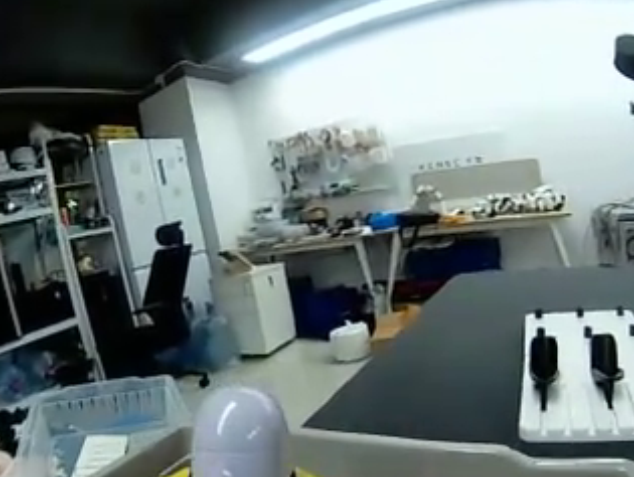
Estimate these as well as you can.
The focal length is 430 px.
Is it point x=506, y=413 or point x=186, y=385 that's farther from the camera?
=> Point x=186, y=385, by depth.
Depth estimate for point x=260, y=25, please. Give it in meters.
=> The depth is 3.52 m.
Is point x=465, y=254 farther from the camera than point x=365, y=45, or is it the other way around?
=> Looks like point x=365, y=45.
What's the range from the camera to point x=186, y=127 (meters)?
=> Roughly 3.80 m.
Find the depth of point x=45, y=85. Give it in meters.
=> Looks like 3.31 m.
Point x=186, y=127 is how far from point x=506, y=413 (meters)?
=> Around 3.94 m.
